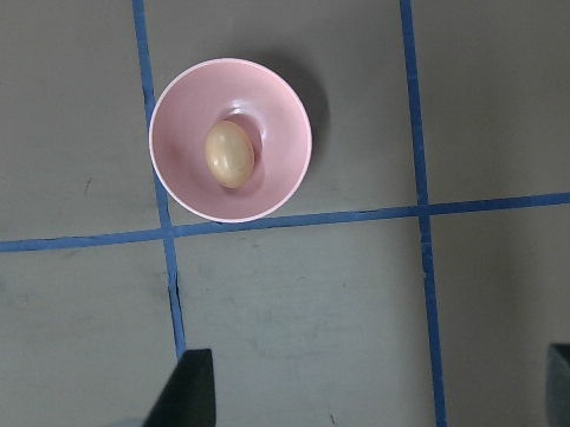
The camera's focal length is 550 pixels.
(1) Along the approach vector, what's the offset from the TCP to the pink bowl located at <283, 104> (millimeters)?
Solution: Approx. 321mm.
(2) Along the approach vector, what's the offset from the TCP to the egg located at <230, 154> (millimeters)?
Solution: Approx. 316mm.
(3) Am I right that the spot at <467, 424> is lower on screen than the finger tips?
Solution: Yep.
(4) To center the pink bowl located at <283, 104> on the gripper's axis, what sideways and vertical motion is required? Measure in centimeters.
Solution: Left: 5.6cm, up: 7.5cm.
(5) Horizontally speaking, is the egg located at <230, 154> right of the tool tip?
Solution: Nope.
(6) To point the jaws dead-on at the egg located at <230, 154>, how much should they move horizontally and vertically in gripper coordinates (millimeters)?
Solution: Left: 101mm, up: 33mm.
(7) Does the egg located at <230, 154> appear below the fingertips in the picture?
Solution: Nope.
